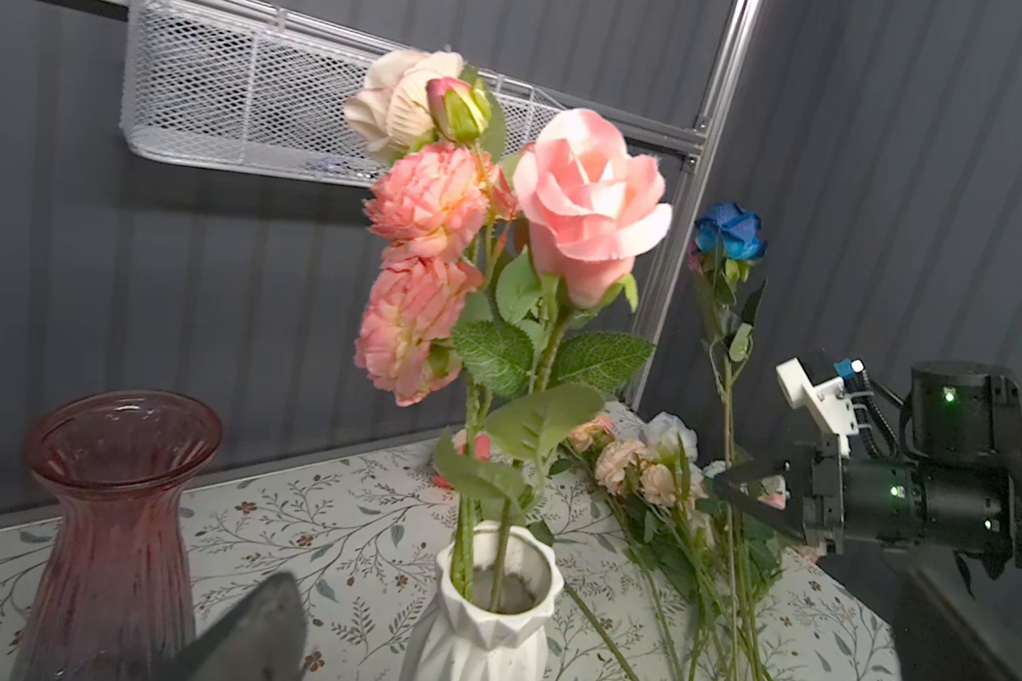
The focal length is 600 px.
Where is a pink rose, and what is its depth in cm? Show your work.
Pixel: (590, 190)
Opposite edges: (526, 147), (637, 254)
Size in the image = √((637 − 526)² + (254 − 147)²) = 154 px
Physical size ≈ 5.3 cm
Depth = focal length × physical size / size in the image = 600 × 5.3 / 154 = 20.6 cm
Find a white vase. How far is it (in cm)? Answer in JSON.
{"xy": [470, 677], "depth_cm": 31.0}
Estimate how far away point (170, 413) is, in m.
0.417
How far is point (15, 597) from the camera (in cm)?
48.1
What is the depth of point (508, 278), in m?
0.330
